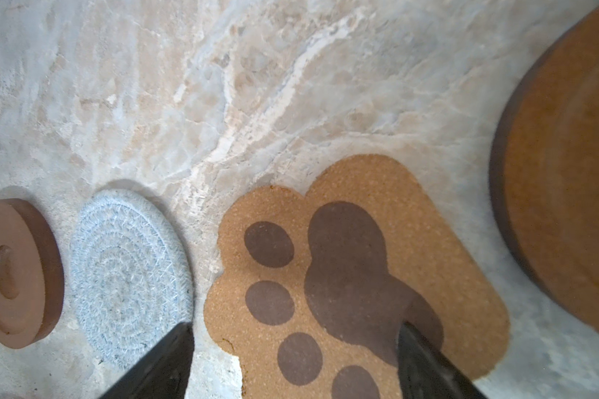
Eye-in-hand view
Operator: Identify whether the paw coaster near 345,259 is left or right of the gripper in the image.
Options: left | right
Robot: right
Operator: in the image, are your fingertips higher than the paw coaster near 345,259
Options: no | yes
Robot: no
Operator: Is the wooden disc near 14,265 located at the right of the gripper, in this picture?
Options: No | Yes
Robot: No
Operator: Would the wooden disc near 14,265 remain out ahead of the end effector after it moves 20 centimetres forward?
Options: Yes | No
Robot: No
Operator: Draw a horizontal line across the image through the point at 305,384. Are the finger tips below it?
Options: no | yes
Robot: no
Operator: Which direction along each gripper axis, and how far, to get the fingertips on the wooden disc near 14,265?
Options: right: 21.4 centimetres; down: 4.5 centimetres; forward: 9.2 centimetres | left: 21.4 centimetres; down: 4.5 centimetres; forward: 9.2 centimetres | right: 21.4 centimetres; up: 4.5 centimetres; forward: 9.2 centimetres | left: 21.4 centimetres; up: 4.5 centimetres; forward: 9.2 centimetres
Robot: left: 21.4 centimetres; down: 4.5 centimetres; forward: 9.2 centimetres
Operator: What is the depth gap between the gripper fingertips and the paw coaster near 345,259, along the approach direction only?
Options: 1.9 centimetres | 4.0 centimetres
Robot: 1.9 centimetres
